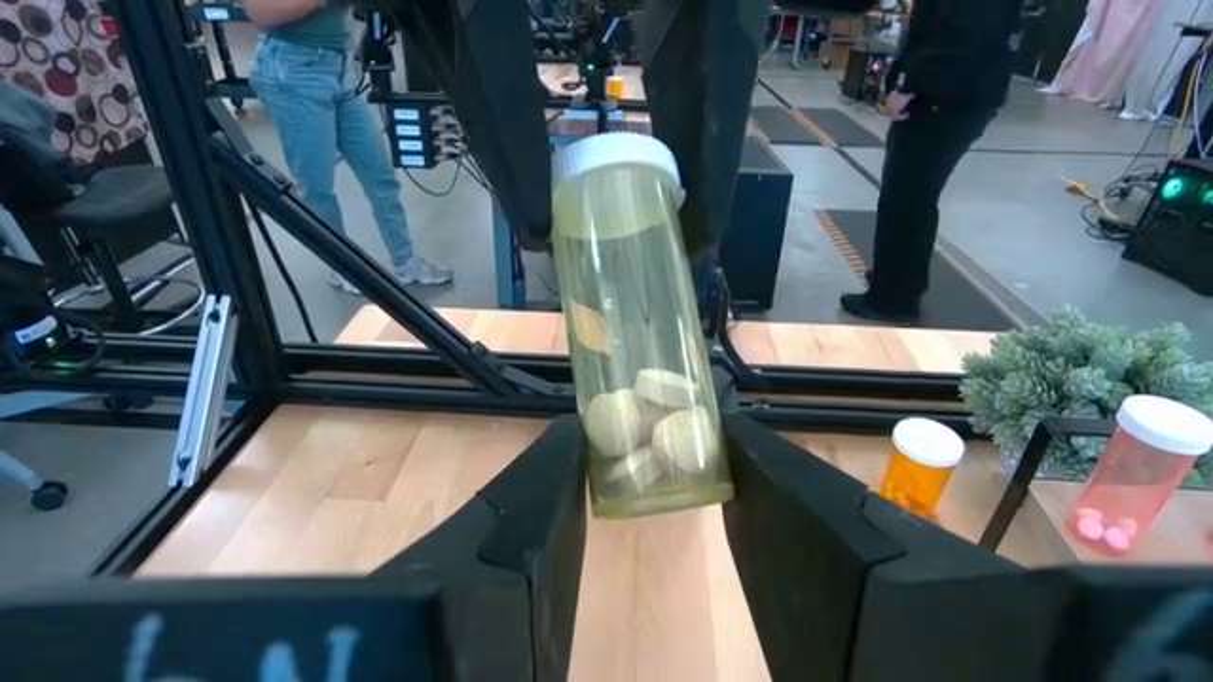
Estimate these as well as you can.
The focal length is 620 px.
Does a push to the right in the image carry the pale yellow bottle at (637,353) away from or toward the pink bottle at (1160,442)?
toward
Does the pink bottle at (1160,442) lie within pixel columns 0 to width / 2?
no
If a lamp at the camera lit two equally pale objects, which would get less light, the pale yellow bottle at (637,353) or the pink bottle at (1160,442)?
the pink bottle
